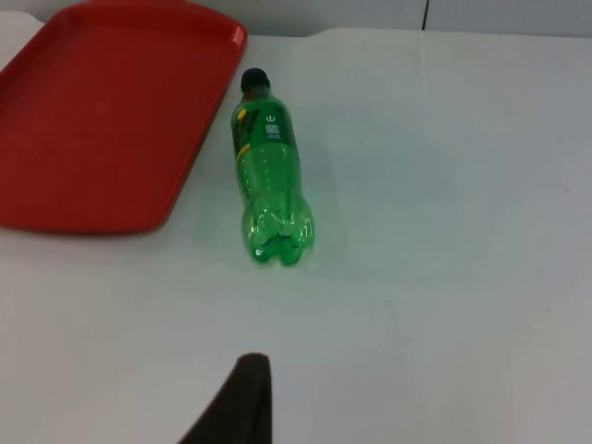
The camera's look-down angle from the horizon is 48 deg.
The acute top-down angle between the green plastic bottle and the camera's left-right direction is 80 deg.
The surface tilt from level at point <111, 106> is 0 deg.
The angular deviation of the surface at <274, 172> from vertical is 82 deg.
